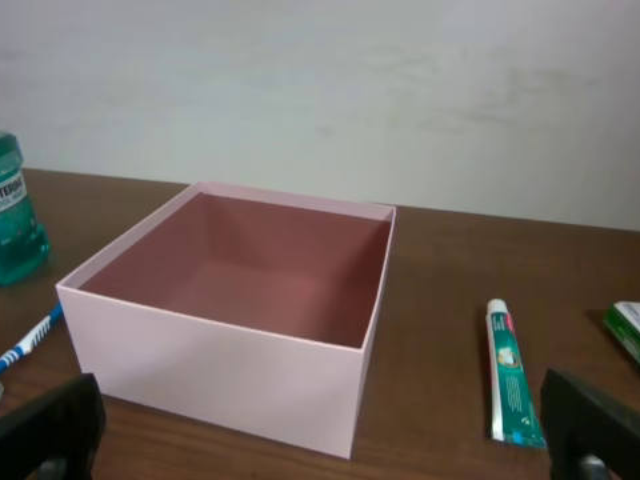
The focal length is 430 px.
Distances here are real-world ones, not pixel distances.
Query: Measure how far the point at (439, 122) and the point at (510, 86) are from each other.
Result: 9.2 centimeters
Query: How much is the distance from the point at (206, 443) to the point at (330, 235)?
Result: 21.0 centimeters
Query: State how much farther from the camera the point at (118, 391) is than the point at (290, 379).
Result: 5.1 centimeters
